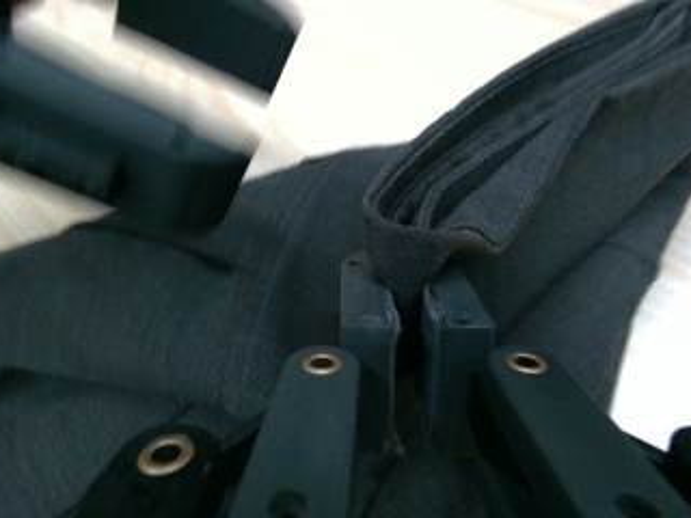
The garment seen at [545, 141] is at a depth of 0.108 m.
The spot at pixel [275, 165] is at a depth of 0.214 m.
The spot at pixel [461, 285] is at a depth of 0.088 m.
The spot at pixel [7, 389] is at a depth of 0.155 m.
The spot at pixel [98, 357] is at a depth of 0.145 m.
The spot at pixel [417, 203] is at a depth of 0.103 m.
